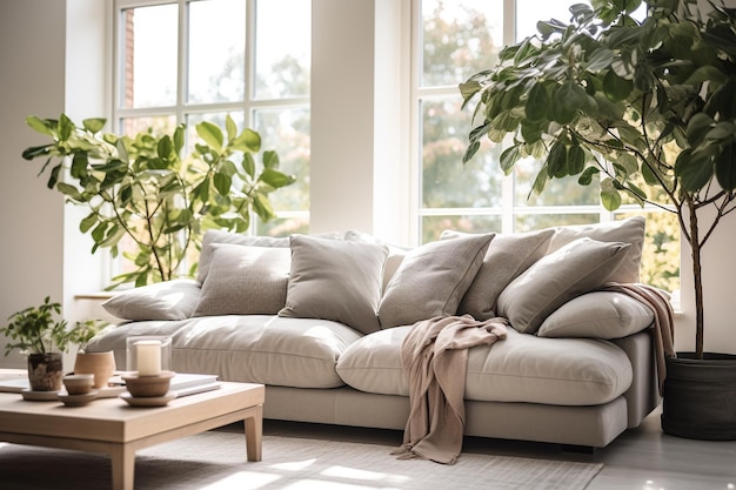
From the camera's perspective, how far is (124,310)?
468 cm

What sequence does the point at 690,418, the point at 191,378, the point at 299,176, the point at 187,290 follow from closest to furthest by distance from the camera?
the point at 191,378
the point at 690,418
the point at 187,290
the point at 299,176

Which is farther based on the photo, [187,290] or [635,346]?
[187,290]

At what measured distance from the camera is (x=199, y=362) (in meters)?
4.16

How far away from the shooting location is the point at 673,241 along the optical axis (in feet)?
16.6

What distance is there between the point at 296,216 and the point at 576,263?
2546 mm

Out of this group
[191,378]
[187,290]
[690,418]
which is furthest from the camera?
[187,290]

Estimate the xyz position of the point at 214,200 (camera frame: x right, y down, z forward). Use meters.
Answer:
(-0.96, -0.28, 5.71)

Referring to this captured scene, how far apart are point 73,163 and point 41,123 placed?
1.13ft

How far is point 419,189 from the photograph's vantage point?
18.9 ft

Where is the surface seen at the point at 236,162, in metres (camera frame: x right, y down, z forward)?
(-0.88, -0.55, 6.13)

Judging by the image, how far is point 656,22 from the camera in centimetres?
350

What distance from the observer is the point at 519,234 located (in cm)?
443

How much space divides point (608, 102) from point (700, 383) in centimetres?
124

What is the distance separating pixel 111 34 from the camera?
6680 mm

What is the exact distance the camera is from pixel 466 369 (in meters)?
3.60

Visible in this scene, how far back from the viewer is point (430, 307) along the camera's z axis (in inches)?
165

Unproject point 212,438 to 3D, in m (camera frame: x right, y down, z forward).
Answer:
(-0.67, 0.83, 3.91)

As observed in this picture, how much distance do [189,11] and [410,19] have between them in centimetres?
169

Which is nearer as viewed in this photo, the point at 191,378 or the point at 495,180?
the point at 191,378

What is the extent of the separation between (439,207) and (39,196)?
110 inches

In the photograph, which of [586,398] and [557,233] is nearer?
[586,398]

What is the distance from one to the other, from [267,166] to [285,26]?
42.5 inches
